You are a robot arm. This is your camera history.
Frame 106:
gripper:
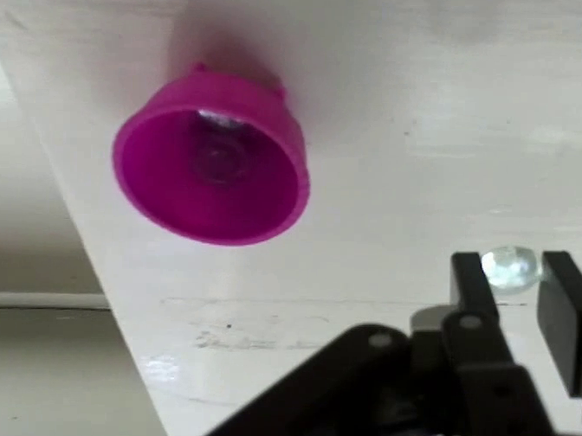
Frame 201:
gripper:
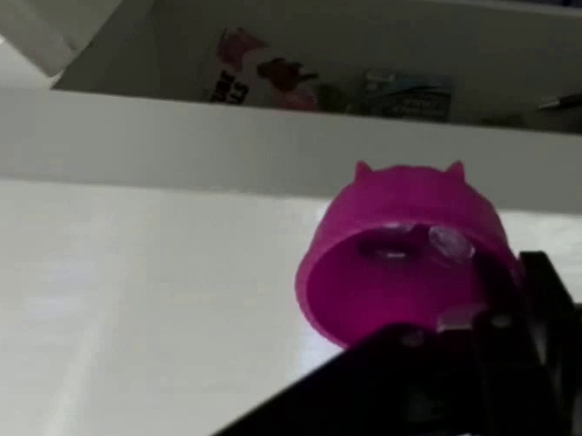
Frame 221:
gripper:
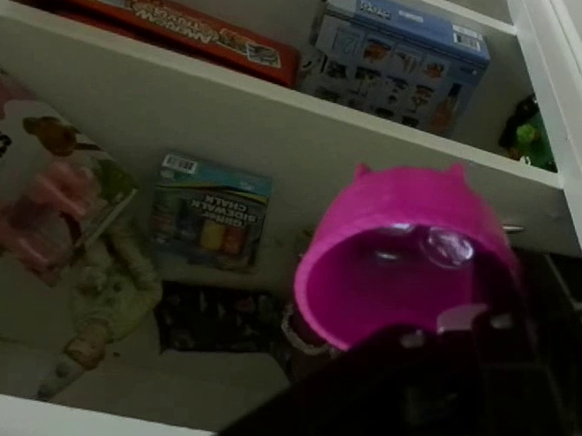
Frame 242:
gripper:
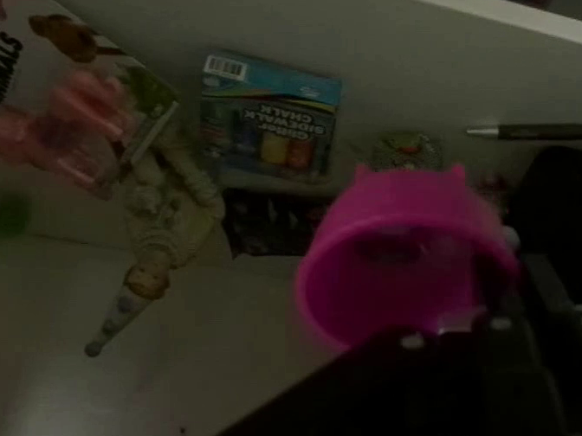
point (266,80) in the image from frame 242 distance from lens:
418 mm
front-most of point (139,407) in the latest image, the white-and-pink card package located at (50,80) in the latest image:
the white-and-pink card package located at (50,80) in the latest image
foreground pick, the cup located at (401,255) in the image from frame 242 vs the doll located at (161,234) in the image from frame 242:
the cup
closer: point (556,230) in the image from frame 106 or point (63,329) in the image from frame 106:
point (556,230) in the image from frame 106
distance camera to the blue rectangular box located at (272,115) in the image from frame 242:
436 mm
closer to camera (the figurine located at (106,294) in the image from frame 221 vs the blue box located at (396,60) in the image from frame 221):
the figurine
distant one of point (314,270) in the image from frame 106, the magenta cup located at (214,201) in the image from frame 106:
point (314,270) in the image from frame 106
